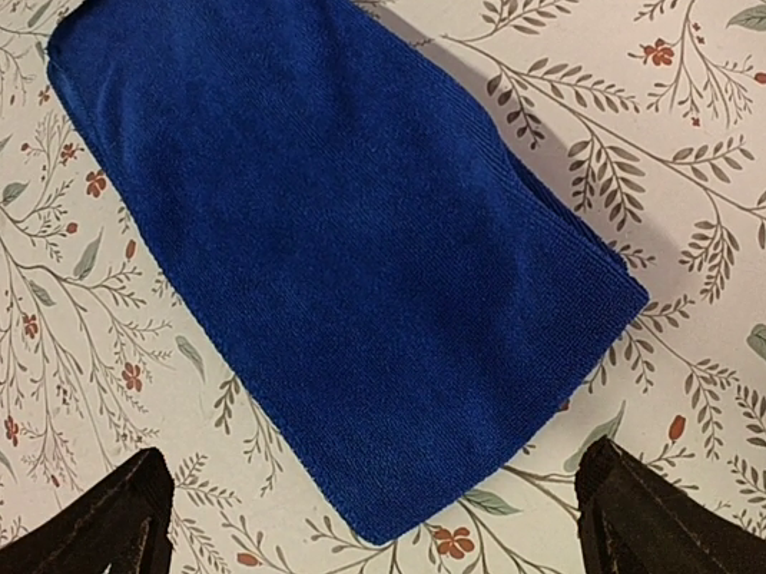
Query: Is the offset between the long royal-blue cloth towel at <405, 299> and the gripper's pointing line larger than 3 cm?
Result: No.
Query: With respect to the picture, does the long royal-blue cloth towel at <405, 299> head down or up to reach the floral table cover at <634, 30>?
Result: Up.
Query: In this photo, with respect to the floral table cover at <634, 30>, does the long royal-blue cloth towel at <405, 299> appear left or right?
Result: Left.
